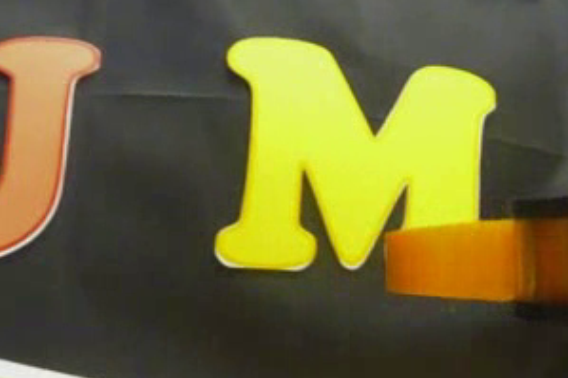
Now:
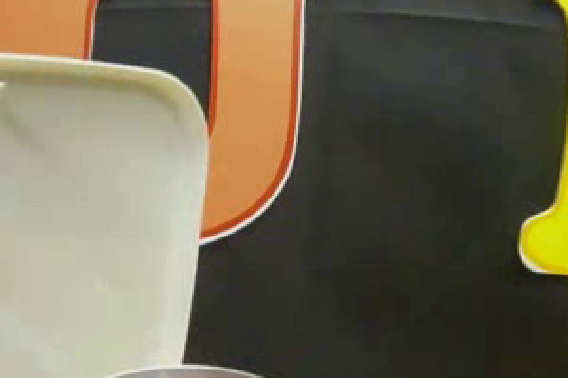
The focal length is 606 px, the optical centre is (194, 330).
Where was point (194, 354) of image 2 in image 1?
out of view
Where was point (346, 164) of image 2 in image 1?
[91, 197]
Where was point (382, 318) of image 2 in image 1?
[120, 305]
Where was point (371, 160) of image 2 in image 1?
[108, 194]
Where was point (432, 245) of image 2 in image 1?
[152, 252]
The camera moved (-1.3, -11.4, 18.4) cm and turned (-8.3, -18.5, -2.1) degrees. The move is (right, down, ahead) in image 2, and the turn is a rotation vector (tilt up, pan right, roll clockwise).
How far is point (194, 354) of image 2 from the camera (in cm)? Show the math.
Same point in image 1: out of view, so can't triangulate
Estimated depth ≈ 49.3 cm
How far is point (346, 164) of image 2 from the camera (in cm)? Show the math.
Same point in image 1: (91, 197)
Lens distortion: too large to triangulate
Estimated depth ≈ 41.8 cm
